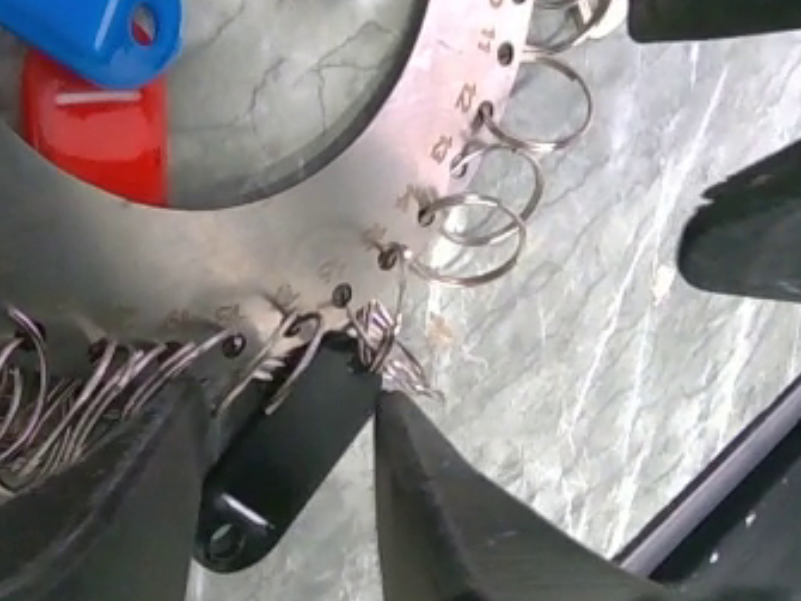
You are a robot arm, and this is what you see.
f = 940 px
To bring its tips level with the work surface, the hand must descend 0.016 m.
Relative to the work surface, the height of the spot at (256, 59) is 0.000 m.
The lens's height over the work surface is 0.127 m.
